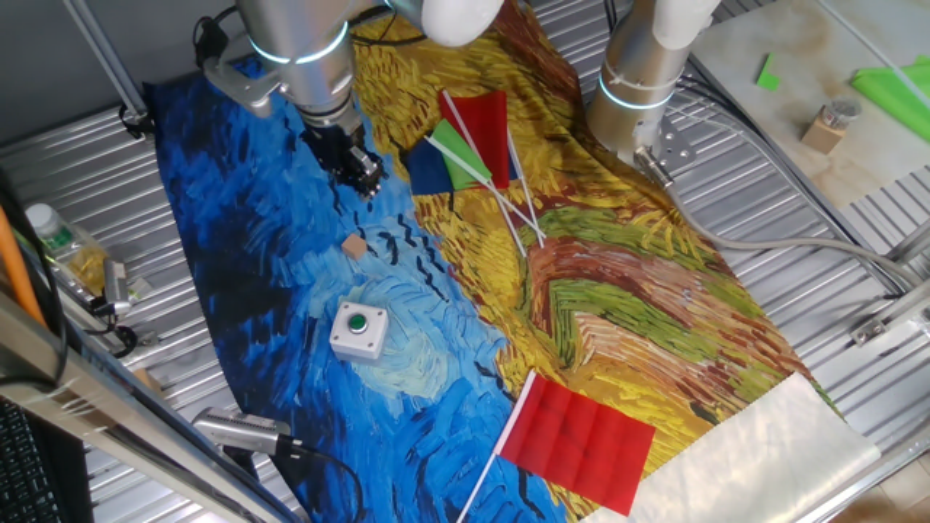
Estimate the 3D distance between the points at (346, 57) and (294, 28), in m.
0.087
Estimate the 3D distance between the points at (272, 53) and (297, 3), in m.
0.072
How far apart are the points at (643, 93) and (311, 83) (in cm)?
57.4
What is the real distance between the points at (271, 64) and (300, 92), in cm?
4.0
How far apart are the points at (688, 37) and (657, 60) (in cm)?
5.2
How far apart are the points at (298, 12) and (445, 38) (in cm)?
13.6
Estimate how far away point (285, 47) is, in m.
0.646
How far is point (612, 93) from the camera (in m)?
1.089
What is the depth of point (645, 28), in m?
0.954
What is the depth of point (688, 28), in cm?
94.3
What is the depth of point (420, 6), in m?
0.601
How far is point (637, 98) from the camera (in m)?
1.067
